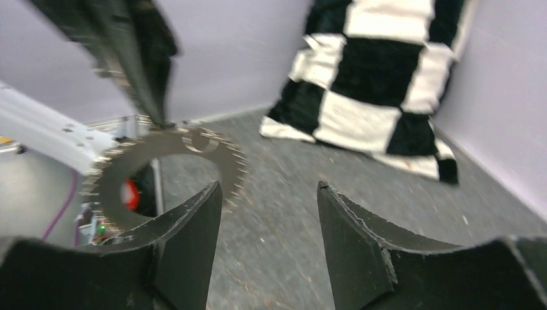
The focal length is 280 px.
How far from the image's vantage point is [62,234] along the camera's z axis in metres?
0.50

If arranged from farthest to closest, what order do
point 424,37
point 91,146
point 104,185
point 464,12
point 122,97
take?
point 122,97, point 464,12, point 424,37, point 91,146, point 104,185

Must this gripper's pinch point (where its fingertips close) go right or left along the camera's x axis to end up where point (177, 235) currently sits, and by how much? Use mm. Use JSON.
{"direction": "left", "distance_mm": 26}

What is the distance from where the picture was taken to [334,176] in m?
0.61

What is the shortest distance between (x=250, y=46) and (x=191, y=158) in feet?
1.09

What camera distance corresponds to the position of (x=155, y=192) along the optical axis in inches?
22.23

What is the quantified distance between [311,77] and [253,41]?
7.54 inches

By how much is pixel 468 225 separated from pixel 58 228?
0.77m

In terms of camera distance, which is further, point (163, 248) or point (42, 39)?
point (42, 39)

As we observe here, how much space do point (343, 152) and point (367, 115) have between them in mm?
110

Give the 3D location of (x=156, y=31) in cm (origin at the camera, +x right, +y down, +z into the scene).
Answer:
(-9.6, -10.4, 23.1)

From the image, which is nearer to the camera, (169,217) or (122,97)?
(169,217)

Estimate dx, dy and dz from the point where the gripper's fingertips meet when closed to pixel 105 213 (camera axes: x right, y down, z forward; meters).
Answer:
(-0.128, 0.028, 0.066)

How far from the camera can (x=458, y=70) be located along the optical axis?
679mm

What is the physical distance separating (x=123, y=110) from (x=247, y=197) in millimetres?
430

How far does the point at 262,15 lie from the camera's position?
68.5 cm

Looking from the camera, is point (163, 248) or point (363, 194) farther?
point (363, 194)

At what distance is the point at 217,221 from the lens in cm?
13.7

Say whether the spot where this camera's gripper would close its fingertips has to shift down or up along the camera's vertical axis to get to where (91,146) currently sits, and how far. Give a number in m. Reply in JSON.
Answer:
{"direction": "up", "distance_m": 0.030}

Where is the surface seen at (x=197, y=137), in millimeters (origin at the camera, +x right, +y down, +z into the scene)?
(-59, -14, 221)

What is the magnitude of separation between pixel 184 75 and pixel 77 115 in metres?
0.29

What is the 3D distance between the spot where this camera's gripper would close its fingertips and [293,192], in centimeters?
43.5

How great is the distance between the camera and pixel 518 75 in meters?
0.56

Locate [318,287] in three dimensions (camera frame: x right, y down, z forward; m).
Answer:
(0.075, 0.210, 0.445)

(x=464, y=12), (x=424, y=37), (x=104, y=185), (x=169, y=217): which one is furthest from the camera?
(x=464, y=12)

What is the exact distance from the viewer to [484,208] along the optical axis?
560 mm

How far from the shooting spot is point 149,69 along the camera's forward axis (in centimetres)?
22.1
